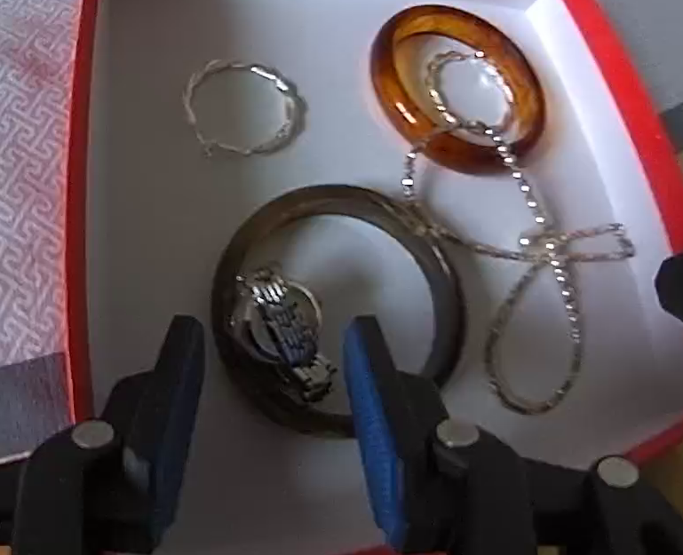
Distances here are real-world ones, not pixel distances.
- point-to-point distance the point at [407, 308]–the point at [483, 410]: 4.1 cm
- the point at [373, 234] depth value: 17.0 cm
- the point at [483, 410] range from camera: 16.5 cm
